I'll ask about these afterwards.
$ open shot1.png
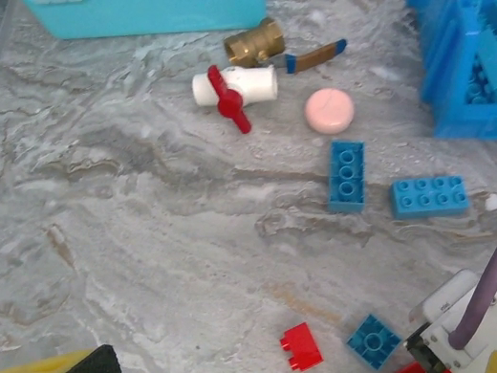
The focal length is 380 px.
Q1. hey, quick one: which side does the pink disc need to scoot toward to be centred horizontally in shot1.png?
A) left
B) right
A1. A

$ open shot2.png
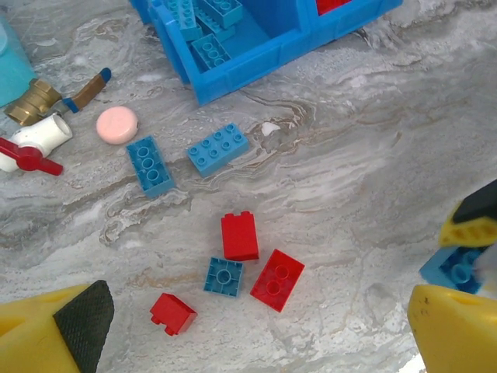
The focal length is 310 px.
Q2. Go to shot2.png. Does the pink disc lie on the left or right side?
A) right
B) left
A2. B

